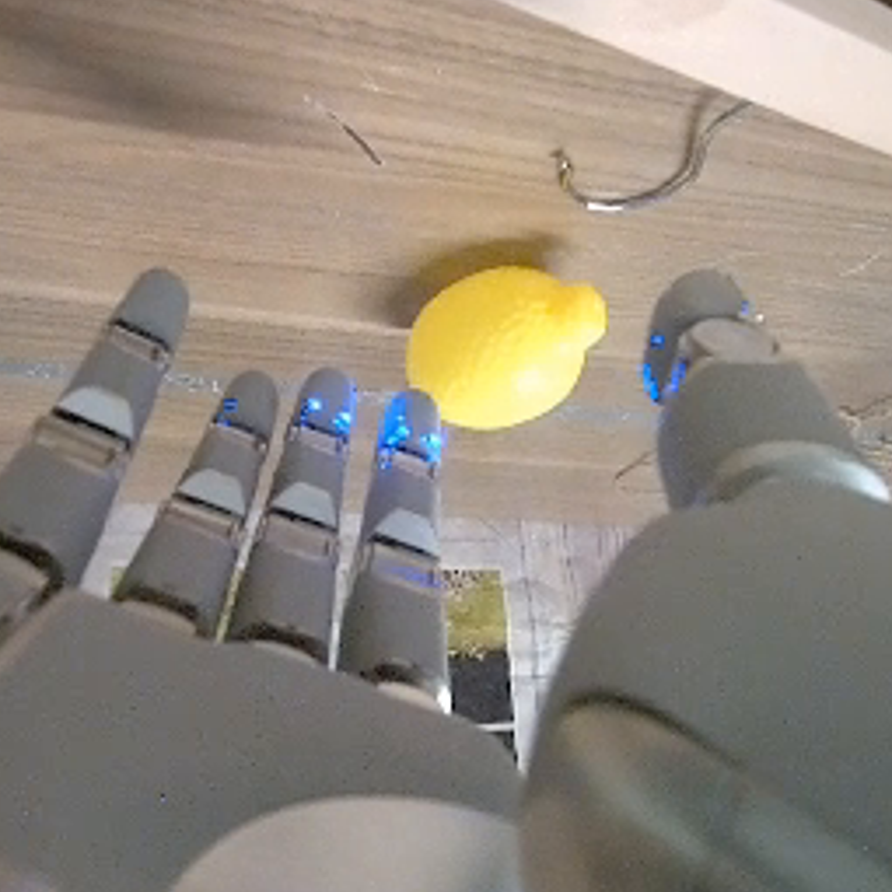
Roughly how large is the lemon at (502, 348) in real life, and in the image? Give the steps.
True size ≈ 6.7 cm
Opposite edges: (411, 348), (585, 348)
Apparent size = 585 - 411 = 174 px
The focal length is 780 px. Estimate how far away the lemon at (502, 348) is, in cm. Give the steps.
Distance = focal length * true size / apparent size = 780 * 6.7 / 174 = 30.0 cm
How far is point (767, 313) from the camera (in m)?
0.357
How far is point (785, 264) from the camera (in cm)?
31.7
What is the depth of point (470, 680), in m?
0.679
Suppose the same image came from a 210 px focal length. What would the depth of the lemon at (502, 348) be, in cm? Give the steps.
Distance = focal length * true size / apparent size = 210 * 6.7 / 174 = 8.1 cm
